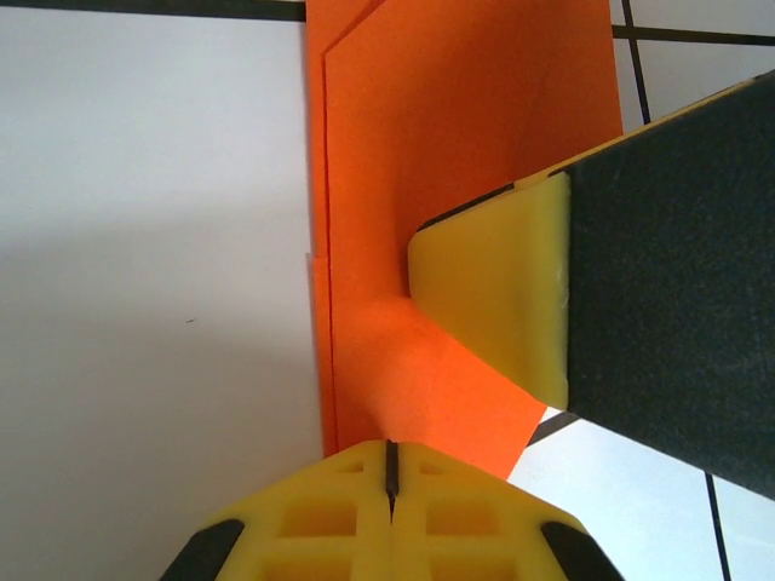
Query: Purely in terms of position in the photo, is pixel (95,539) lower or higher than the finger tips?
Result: lower
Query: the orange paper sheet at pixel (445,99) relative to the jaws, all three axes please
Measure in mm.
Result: 11 right, 64 up and 44 forward
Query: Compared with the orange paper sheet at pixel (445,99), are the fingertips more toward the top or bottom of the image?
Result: bottom
